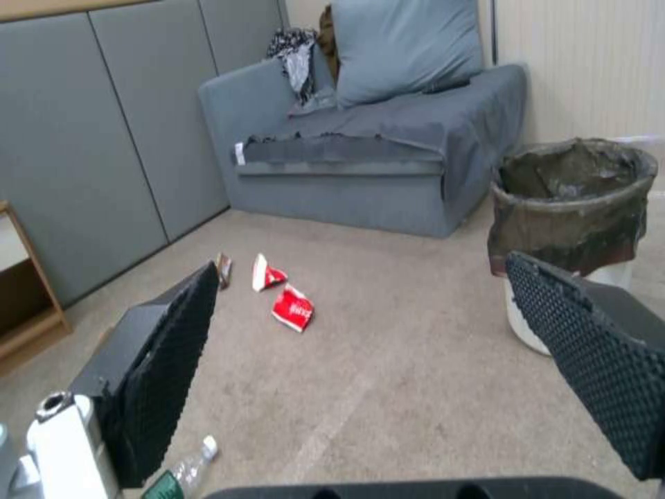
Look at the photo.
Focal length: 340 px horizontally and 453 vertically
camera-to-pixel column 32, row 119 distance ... 4.4 feet
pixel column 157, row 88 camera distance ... 5.4 feet
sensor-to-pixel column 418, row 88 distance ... 4.9 feet
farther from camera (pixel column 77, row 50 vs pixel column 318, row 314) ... Pixel column 77, row 50
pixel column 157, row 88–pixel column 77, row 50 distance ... 1.1 feet
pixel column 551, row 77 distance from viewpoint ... 4.7 feet
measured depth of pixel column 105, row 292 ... 4.9 feet
